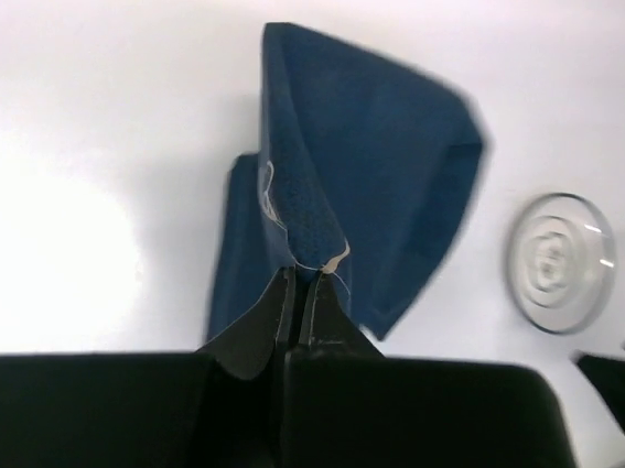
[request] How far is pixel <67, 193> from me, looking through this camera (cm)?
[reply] 37
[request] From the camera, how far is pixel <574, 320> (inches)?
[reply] 23
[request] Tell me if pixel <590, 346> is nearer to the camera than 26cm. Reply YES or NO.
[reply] NO
